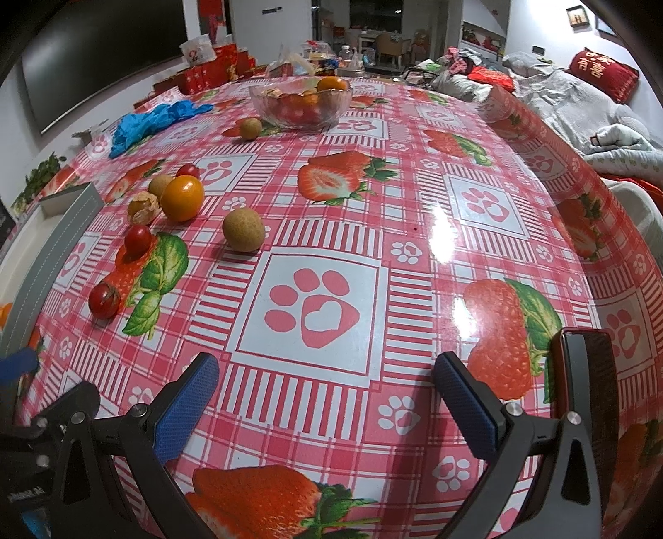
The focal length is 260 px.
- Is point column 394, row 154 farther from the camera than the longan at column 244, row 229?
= yes
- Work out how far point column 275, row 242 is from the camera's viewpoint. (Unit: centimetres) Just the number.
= 15.6
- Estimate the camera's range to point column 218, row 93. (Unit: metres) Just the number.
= 0.428
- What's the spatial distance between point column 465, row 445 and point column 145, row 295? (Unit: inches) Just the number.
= 7.8
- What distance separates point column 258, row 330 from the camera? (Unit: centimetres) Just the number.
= 12.2
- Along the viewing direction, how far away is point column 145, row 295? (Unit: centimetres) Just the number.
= 13.4
